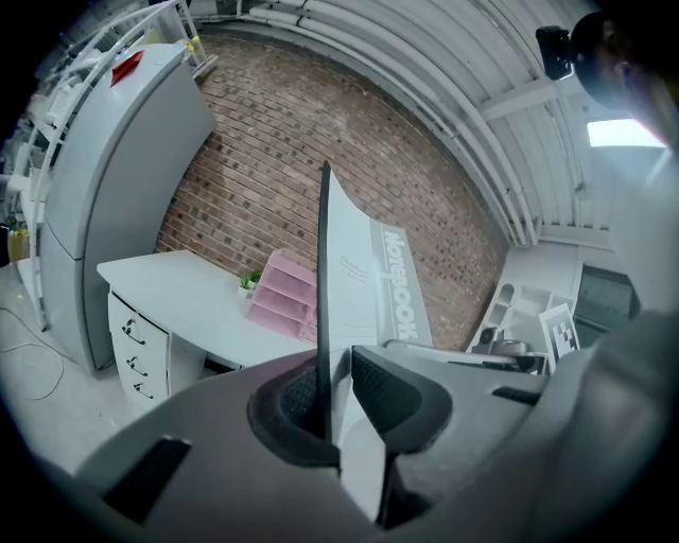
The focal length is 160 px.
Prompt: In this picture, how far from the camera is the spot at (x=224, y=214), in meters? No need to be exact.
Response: 0.77 m

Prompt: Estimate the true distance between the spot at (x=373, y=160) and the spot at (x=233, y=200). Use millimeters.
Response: 919 mm

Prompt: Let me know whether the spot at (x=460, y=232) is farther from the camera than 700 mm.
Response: Yes

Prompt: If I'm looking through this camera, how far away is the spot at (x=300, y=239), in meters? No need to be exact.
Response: 0.92 m

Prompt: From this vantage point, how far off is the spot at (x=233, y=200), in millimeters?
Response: 768 mm

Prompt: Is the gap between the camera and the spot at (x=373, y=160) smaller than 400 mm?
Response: No

